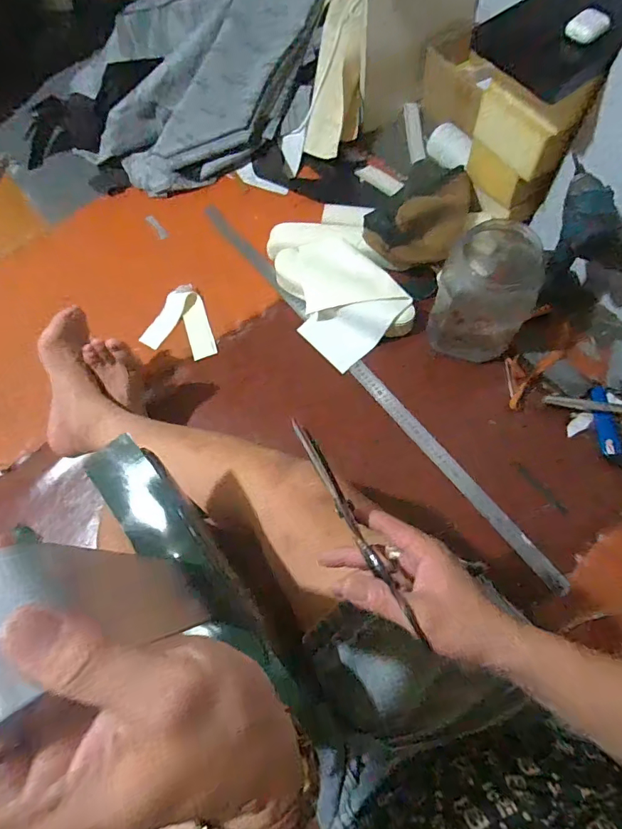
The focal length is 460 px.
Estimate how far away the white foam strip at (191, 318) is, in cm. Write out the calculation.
Edge pixels: (138, 341), (215, 341)
True size ≈ 15.2 cm
Apparent size = 215 - 138 = 77 px
Distance = focal length * true size / apparent size = 460 * 15.2 / 77 = 90.8 cm
